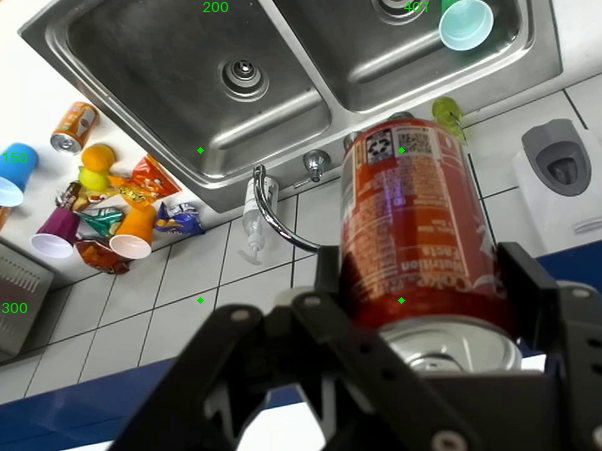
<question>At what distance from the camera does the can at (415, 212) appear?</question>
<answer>0.147 m</answer>
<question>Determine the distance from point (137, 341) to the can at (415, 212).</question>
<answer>1.096 m</answer>
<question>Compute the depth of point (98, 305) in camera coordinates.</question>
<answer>1.300 m</answer>
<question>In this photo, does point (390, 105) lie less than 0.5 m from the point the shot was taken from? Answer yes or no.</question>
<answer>no</answer>
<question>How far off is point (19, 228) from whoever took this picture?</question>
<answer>1.279 m</answer>
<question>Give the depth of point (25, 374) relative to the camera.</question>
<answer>1.296 m</answer>
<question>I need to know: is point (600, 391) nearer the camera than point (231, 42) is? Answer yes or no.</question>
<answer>yes</answer>
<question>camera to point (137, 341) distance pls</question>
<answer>1.119 m</answer>
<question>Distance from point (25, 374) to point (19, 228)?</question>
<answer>0.394 m</answer>
